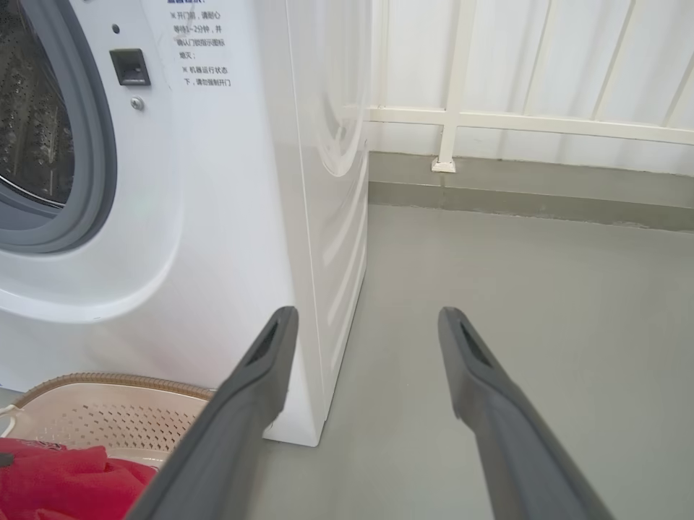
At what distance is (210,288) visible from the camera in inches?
12.53

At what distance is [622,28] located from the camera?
86.2cm

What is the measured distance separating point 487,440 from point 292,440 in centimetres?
45.8

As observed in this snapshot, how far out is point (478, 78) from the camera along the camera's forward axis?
1.04 meters

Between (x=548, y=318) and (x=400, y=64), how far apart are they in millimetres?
799

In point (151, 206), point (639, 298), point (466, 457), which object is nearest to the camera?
point (151, 206)

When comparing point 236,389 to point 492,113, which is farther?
point 492,113

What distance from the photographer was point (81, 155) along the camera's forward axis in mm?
284

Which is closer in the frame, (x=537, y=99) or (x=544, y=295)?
(x=544, y=295)

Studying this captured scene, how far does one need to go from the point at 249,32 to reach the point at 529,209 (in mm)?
1002

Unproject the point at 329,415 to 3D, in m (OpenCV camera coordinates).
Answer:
(-0.029, 0.240, 0.528)

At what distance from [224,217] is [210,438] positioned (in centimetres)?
22.8

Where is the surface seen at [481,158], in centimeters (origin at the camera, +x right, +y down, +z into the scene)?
(45.0, -34.1, 121.4)

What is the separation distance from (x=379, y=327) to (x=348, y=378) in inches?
5.19

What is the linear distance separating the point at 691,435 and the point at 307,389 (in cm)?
58.1

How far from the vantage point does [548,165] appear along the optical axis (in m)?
1.17

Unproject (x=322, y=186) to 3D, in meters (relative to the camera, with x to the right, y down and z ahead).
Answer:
(-0.025, -0.072, 0.361)

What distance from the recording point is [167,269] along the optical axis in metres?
0.32

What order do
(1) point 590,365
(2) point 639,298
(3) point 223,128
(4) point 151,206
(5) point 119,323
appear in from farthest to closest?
(2) point 639,298 > (1) point 590,365 > (5) point 119,323 > (4) point 151,206 > (3) point 223,128

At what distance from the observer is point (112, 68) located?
0.25m

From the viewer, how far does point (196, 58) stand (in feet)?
0.70

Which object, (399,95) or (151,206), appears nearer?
(151,206)

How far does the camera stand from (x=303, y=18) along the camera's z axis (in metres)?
0.27
